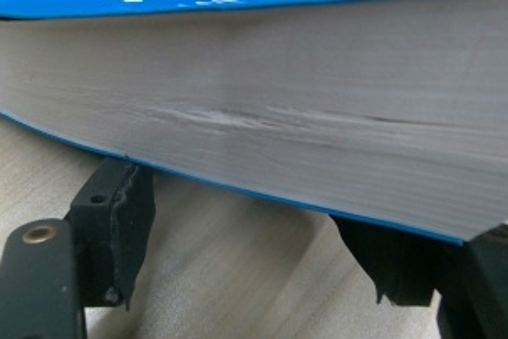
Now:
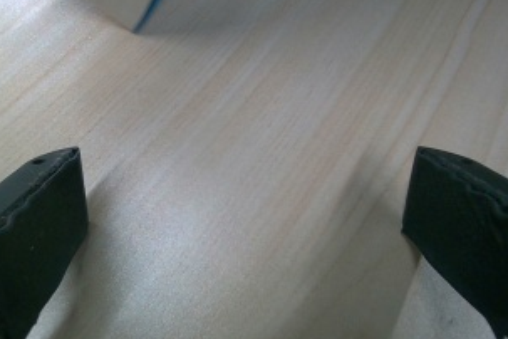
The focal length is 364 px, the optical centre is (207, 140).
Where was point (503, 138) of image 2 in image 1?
hidden
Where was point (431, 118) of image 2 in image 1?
hidden
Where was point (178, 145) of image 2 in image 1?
hidden
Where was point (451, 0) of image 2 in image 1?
hidden
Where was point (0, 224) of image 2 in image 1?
on the gripper
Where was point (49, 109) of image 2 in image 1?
out of view
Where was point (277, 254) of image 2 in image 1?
out of view
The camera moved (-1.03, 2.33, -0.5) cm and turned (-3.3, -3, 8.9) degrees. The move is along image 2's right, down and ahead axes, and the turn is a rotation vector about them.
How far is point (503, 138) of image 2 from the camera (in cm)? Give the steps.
In image 1: hidden, so can't triangulate
Estimated depth ≈ 11.5 cm
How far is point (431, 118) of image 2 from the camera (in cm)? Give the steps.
In image 1: hidden, so can't triangulate
Estimated depth ≈ 11.8 cm
